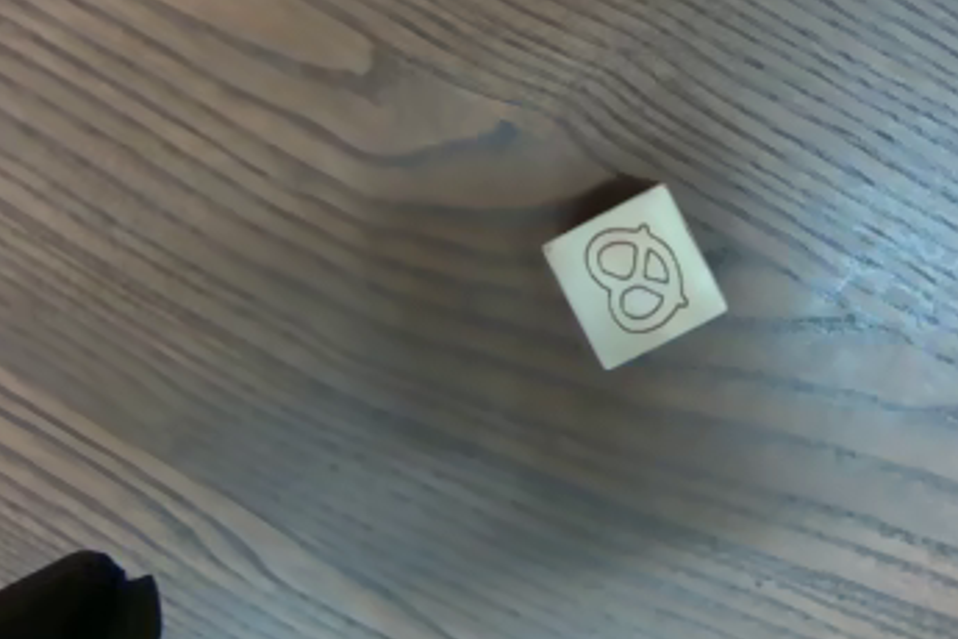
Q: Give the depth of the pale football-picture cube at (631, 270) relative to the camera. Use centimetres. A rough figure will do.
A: Roughly 19 centimetres from the viewpoint.
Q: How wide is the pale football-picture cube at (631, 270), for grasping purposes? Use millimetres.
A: Best guess: 29 millimetres.
